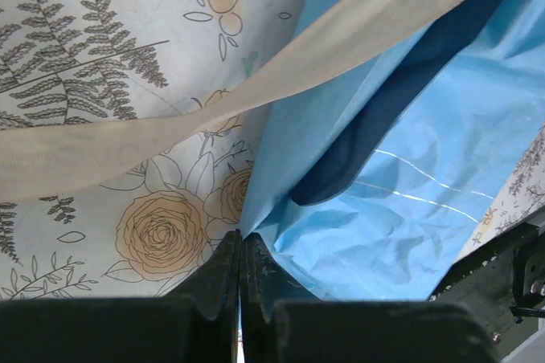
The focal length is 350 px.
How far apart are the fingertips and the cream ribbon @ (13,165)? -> around 0.091 m
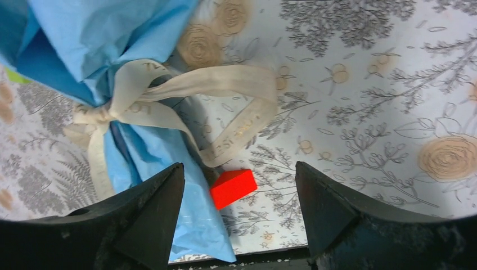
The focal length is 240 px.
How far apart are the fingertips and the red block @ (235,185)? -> around 0.105 m
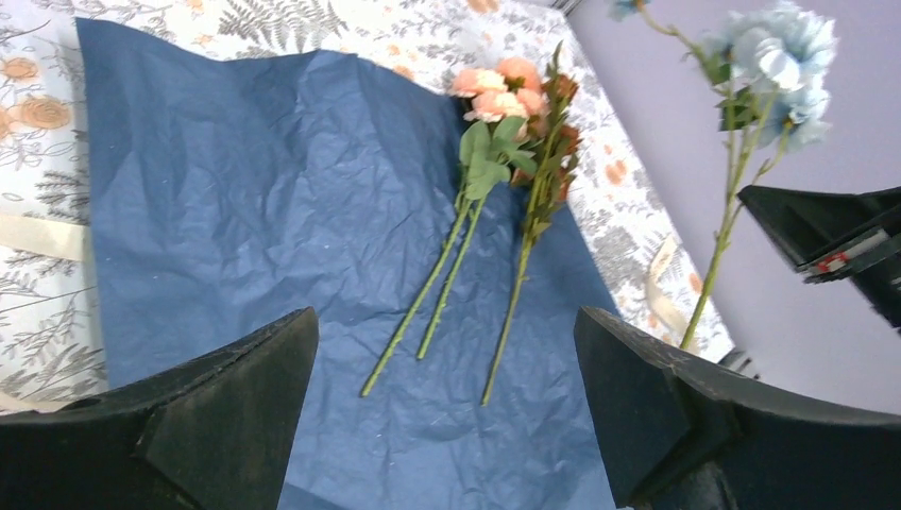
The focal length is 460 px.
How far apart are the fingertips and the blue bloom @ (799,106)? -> around 0.412 m
